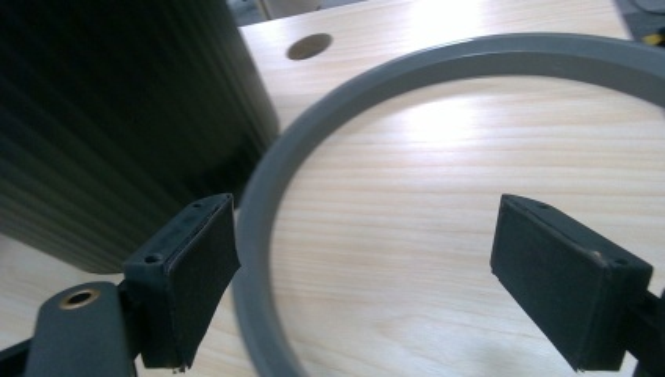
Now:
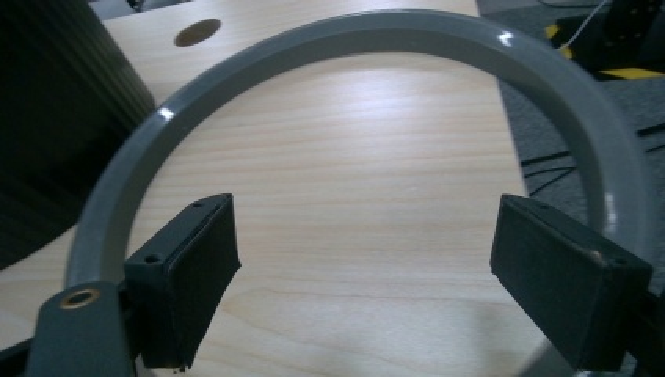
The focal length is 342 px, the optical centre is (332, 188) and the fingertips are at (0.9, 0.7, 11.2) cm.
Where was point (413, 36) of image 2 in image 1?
[557, 61]
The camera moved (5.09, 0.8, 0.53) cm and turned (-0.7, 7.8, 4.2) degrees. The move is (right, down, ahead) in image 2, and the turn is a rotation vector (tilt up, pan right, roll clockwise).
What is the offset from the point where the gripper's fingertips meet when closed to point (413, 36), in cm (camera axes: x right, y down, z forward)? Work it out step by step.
Match in image 1: (557, 61)
Lens distortion: small
With the camera's turn undone = (557, 61) rotated by (0.7, -7.8, -4.2) degrees = (487, 52)
Parallax in x = 487 - 413 = 74 px
Pixels from centre = 487 - 332 = 155 px
Depth = (focal length × move right - pixels from centre × move ahead) / parallax = (342 × 5.09 - 155 × 0.53) / 74 = (1740.78 - 82.15) / 74 = 1658.63 / 74 = 22.4 cm
Right of the camera = (x - centre x) × depth / focal length = (413 - 332) × 22.4 / 342 = 5.3 cm
Down from the camera = (y - centre y) × depth / focal length = (36 - 188) × 22.4 / 342 = -10.0 cm
From the fingertips = (right, down, depth) - fingertips = (5.3, -10.0, 22.4) - (0.9, 0.7, 11.2) = (4.4, -10.7, 11.2) cm
If I closed now, would that point be between the fingertips? no
